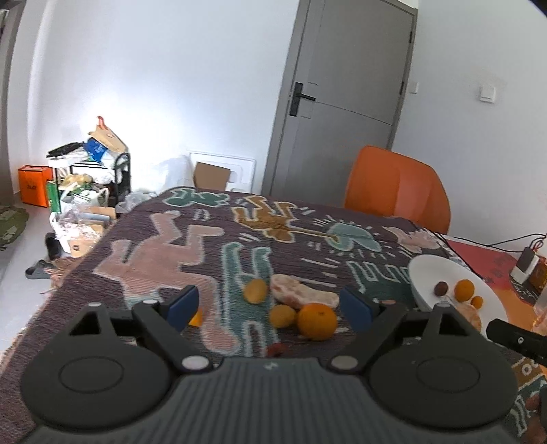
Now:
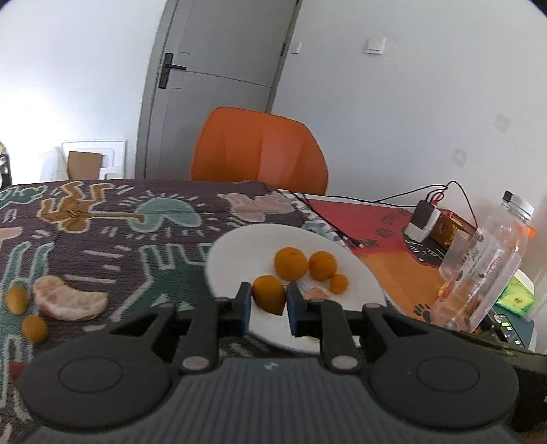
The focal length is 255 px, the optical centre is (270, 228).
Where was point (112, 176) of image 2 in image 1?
[238, 191]
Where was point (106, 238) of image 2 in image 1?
[315, 251]
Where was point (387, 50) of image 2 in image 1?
[498, 99]
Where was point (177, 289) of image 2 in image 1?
[384, 296]
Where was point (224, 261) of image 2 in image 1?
[416, 278]
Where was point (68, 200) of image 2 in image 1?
[262, 212]
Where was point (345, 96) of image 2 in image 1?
[462, 141]
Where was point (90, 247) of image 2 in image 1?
[304, 256]
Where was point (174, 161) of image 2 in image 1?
[299, 186]
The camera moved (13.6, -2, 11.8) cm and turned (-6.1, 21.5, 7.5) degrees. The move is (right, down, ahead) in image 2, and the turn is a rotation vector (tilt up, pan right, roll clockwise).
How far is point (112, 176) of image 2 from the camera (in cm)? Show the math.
Same point in image 1: (238, 191)
Lens distortion: too large to triangulate
Estimated depth: about 140.4 cm
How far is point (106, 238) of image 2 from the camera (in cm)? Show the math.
Same point in image 1: (315, 251)
Lens distortion: too large to triangulate
Estimated depth: about 28.6 cm
